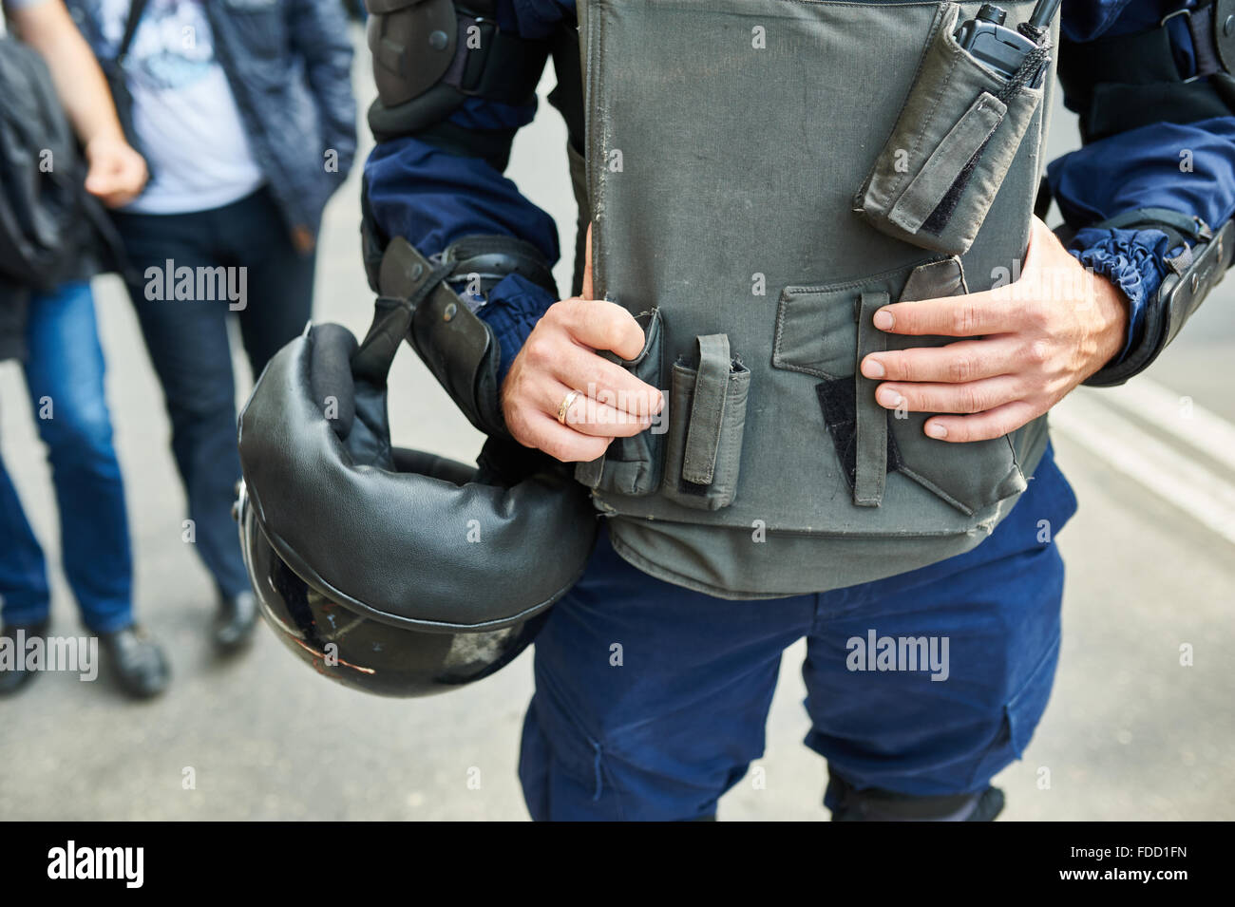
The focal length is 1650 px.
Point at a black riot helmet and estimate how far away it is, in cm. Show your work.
Location: (393, 524)
Edges: (256, 387), (519, 651)
Size in the image = √((519 - 256)² + (651 - 387)²) = 373 px
Physical size ≈ 25.2 cm
Depth = focal length · physical size / size in the image = 1650 · 25.2 / 373 = 111.5 cm
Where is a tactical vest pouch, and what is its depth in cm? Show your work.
Location: (856, 401)
Edges: (816, 288), (970, 515)
Size in the image = √((970 - 816)² + (515 - 288)²) = 274 px
Physical size ≈ 17.7 cm
Depth = focal length · physical size / size in the image = 1650 · 17.7 / 274 = 106.6 cm
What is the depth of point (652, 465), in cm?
109.1
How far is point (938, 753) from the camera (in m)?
1.277
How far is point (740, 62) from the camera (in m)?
0.990
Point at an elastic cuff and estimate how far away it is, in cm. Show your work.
Location: (1125, 268)
Edges: (1111, 230), (1139, 342)
Size in the image = √((1139 - 1111)² + (342 - 230)²) = 115 px
Physical size ≈ 7.7 cm
Depth = focal length · physical size / size in the image = 1650 · 7.7 / 115 = 110.5 cm
